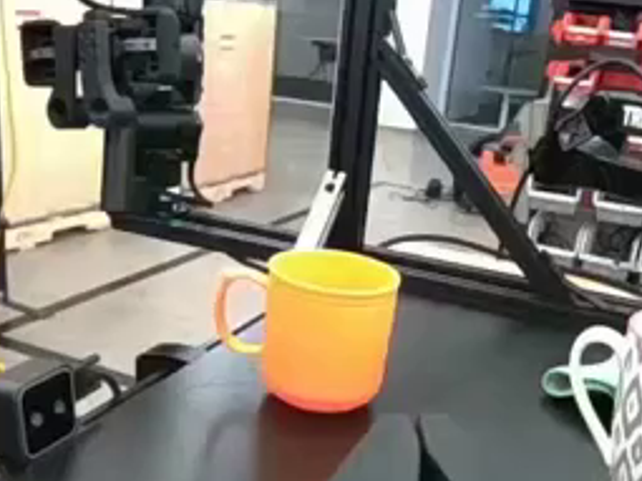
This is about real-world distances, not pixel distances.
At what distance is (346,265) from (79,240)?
3564 millimetres

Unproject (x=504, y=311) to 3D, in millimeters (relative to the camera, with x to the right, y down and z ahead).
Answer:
(174, 68, 766)

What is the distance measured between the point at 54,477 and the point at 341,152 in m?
0.46

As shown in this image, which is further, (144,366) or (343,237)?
(343,237)

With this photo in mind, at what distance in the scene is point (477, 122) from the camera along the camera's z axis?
15.700 feet

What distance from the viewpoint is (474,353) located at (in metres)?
0.66

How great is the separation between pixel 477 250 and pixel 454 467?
0.83 metres

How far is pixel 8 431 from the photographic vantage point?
43.2cm

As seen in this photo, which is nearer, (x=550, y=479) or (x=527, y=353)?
(x=550, y=479)

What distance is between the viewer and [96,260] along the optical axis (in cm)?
365.5

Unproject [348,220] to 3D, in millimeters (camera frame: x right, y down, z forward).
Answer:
(28, -19, 824)

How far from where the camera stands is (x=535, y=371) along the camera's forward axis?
0.63 meters

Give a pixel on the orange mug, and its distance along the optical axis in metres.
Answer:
(328, 328), 0.505 metres

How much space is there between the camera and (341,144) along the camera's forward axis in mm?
806

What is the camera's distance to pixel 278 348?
20.57 inches

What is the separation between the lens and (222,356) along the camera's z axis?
611 millimetres

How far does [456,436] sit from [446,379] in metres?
0.52

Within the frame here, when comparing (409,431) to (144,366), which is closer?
(409,431)
